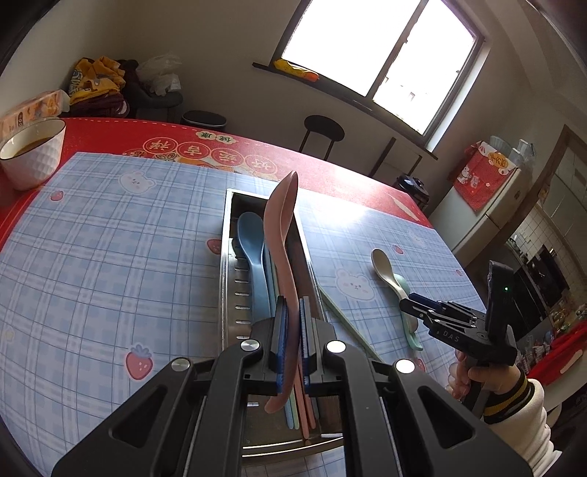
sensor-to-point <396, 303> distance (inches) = 12.3
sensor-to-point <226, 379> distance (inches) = 2.4
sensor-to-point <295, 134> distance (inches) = 48.3
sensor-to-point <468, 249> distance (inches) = 59.3
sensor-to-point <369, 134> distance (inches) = 51.8
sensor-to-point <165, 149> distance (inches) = 14.2
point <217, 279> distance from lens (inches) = 8.9
